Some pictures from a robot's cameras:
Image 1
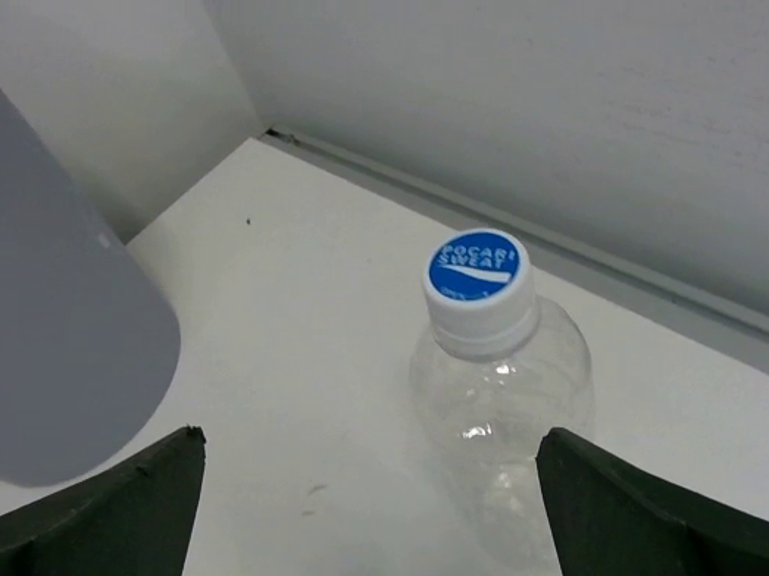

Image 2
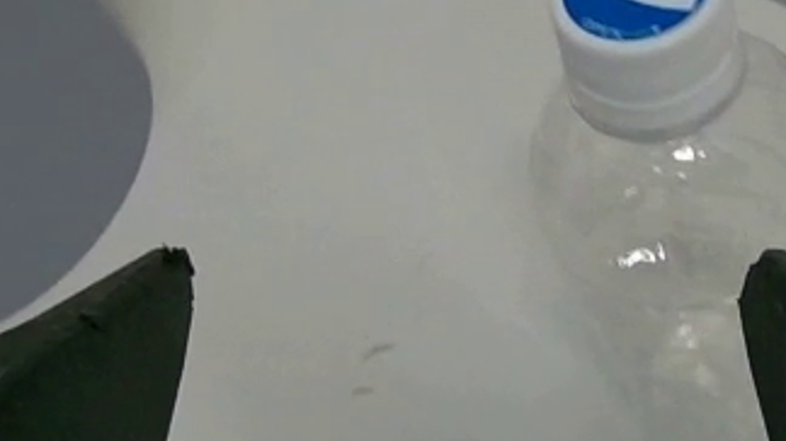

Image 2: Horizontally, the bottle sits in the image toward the right.
